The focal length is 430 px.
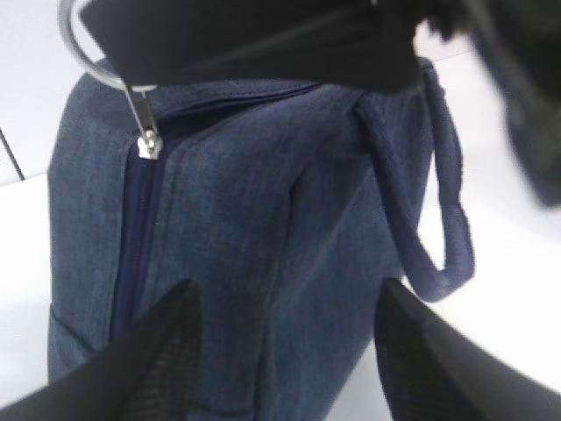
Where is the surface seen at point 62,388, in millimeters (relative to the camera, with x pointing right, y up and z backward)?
(-35, -31, -71)

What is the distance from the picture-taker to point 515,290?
0.35 metres

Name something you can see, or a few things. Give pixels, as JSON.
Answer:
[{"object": "loop handle", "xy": [446, 219]}, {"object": "zipper slider", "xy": [146, 146]}]

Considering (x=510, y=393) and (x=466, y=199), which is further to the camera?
(x=466, y=199)

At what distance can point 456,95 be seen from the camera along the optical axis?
2.006 ft

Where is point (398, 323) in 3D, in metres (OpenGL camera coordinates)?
(0.030, -0.033, -0.111)

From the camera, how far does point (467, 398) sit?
2.97 inches

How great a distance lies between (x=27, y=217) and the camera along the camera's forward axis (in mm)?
409

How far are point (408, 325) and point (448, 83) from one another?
60.7 cm

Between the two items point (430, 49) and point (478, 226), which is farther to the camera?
point (430, 49)

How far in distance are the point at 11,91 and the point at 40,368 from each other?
254 millimetres

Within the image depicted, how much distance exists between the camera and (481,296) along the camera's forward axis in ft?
1.14

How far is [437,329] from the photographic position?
9.2 centimetres

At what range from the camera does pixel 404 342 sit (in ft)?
0.35

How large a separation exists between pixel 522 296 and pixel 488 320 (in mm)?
42

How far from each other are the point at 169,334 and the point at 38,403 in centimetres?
3.6

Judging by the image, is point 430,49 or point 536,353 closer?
point 536,353

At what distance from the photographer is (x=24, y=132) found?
17.04 inches
